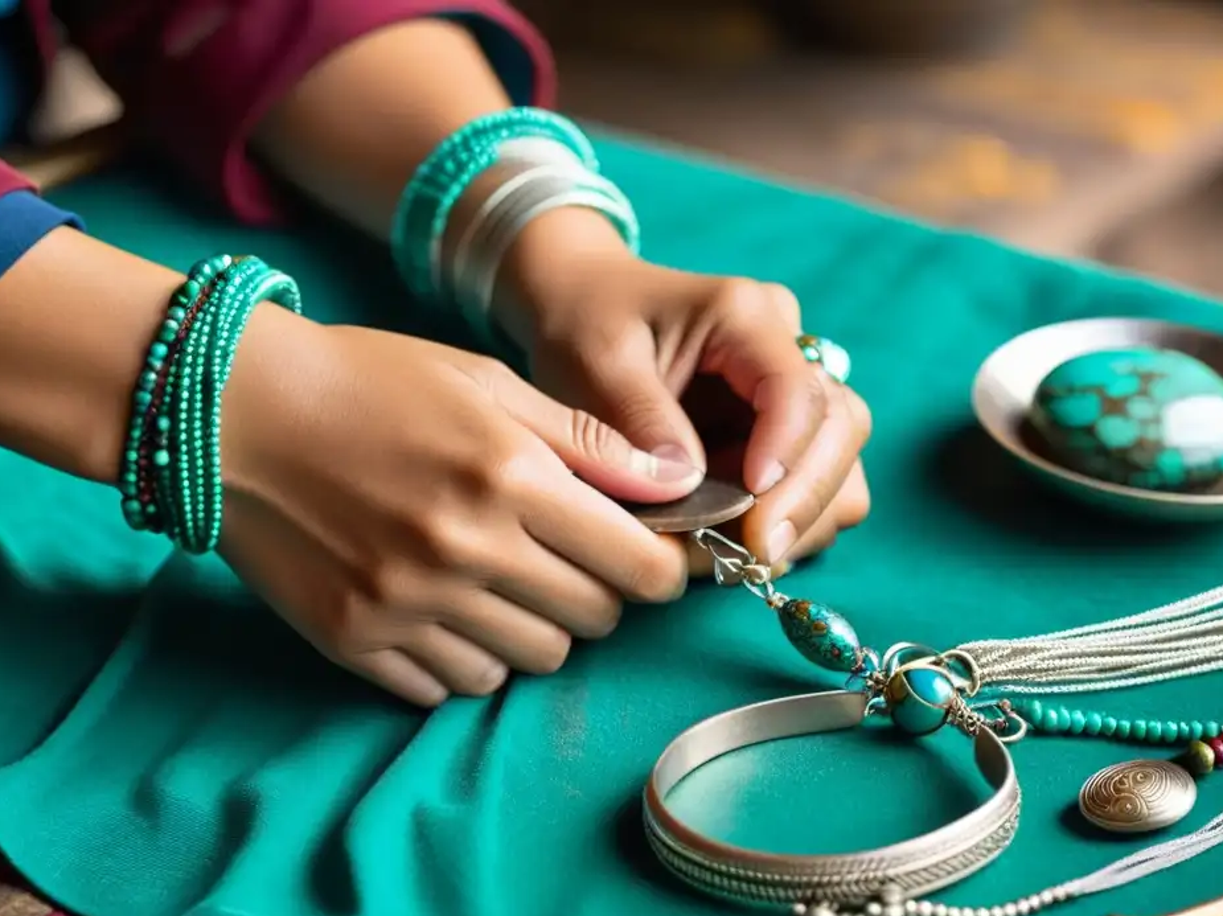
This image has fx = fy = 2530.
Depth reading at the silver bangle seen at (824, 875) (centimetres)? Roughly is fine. ~46 centimetres
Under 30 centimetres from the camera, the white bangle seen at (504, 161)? no
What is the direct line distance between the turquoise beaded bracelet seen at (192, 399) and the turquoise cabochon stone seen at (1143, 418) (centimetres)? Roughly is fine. ~21 centimetres
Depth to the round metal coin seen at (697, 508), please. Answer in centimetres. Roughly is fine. ~53 centimetres
